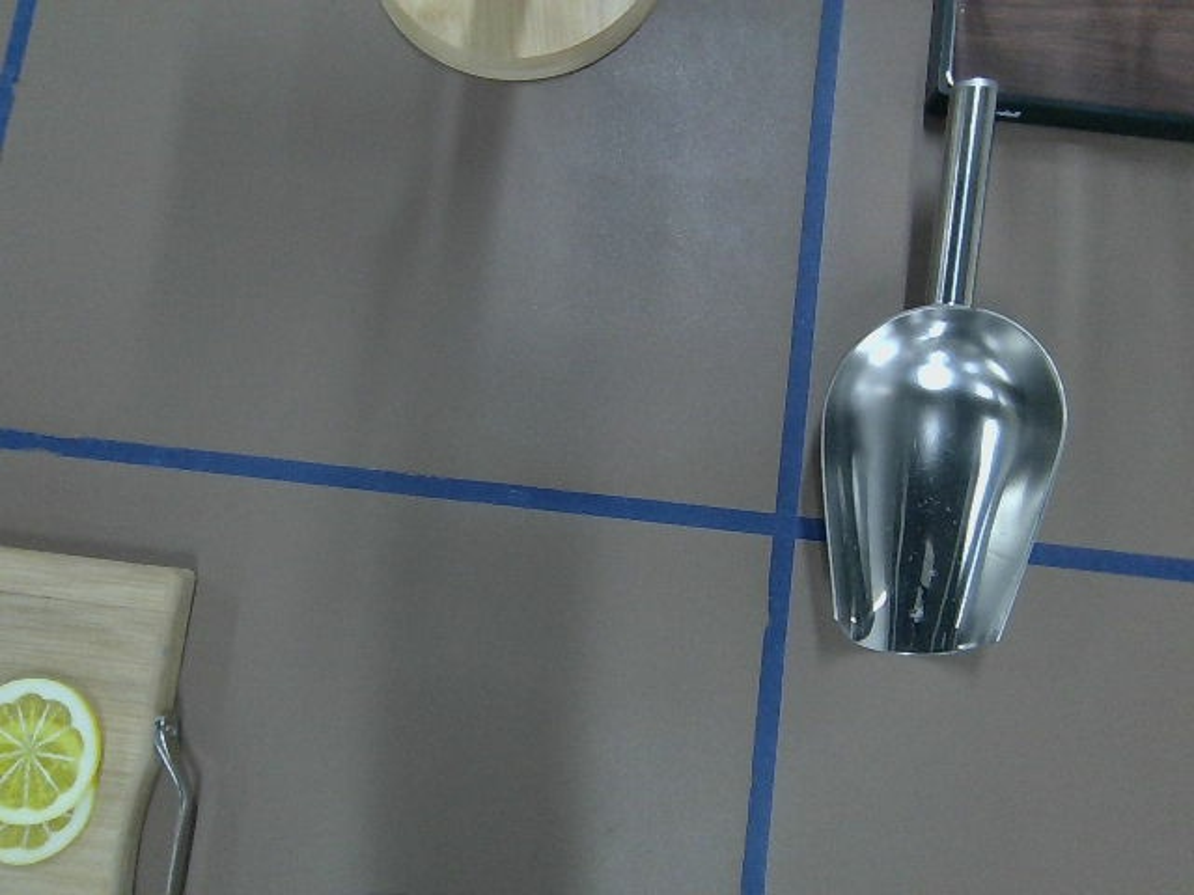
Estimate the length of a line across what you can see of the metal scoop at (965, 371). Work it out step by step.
True size ≈ 8.1 cm
Opposite edges: (857, 348), (1061, 393)
Apparent size = √((1061 - 857)² + (393 - 348)²) = 209 px
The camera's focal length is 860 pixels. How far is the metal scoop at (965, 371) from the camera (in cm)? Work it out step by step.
Distance = focal length · true size / apparent size = 860 · 8.1 / 209 = 33.3 cm
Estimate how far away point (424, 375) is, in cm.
39.9
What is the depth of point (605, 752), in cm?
37.6
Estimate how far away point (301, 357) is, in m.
0.40
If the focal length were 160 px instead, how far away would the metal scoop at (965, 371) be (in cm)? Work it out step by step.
Distance = focal length · true size / apparent size = 160 · 8.1 / 209 = 6.2 cm
